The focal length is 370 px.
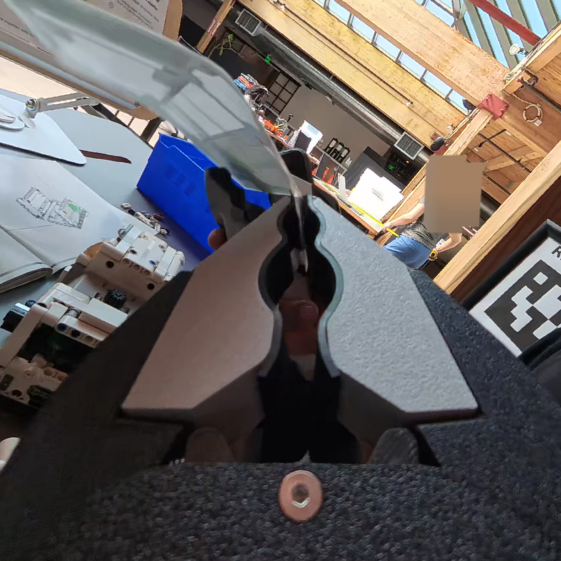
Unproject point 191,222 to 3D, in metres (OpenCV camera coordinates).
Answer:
(-0.145, -0.102, 0.617)

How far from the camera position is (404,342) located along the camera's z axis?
7.7 centimetres

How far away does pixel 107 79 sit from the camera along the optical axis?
110mm

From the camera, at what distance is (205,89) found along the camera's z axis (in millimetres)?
97

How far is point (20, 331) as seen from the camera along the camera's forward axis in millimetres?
225

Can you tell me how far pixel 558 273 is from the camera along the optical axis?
0.656m

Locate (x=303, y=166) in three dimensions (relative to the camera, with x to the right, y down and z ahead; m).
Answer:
(0.022, -0.108, 0.330)

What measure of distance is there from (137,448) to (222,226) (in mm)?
189

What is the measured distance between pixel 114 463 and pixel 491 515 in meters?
0.054

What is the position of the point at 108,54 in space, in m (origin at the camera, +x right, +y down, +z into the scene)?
(-0.045, -0.061, 0.095)

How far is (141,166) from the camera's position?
0.728 m

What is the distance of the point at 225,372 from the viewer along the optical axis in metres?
0.074

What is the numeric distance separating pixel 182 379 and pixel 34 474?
0.96 inches

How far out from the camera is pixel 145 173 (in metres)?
0.621

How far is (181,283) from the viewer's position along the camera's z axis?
3.73 inches
